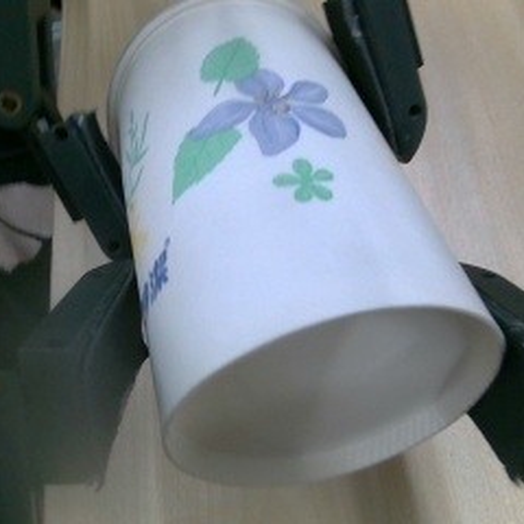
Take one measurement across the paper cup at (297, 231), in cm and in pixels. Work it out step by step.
Actual size ≈ 4.5 cm
Edge pixels: (136, 260), (424, 209)
Apparent size = √((424 - 136)² + (260 - 209)²) = 292 px
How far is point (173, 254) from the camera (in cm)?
7.1
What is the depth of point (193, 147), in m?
0.078
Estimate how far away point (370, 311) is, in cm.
5.1
